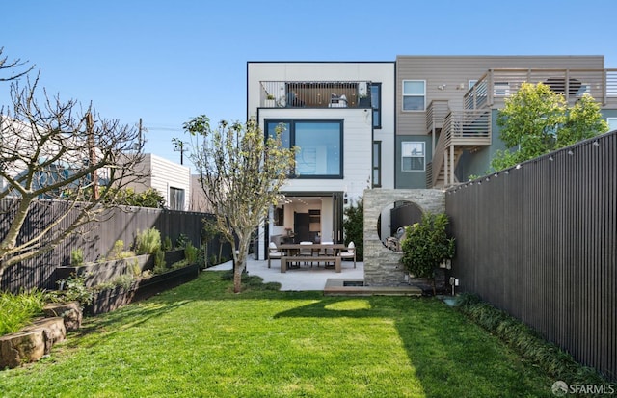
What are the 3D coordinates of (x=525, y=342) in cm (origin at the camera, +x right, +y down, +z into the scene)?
(252, 166, 422)

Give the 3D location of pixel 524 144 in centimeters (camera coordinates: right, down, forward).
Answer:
(518, -131, 871)

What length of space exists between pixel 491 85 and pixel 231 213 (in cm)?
936

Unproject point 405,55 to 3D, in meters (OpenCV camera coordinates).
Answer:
(4.39, -6.50, 16.48)

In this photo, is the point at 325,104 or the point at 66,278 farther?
the point at 325,104

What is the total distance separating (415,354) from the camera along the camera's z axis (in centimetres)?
426

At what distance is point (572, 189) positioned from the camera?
3.81 m

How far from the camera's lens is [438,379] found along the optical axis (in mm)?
3590

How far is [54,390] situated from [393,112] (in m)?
14.7

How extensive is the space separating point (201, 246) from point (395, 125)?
942cm

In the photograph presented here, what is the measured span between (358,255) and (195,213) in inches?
241

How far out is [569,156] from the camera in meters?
3.91

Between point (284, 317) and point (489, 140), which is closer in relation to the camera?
point (284, 317)

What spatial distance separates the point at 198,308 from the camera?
6.64m

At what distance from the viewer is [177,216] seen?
442 inches

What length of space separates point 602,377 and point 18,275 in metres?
7.32

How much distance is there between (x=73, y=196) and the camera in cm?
715

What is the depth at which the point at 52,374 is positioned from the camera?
3.79 meters

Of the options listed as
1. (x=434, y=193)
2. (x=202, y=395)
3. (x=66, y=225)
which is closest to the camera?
(x=202, y=395)

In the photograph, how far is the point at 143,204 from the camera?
11828 mm

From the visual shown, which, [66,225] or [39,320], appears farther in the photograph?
[66,225]

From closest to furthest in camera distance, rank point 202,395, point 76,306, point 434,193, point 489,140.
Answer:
point 202,395
point 76,306
point 434,193
point 489,140

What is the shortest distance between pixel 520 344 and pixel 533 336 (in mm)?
186
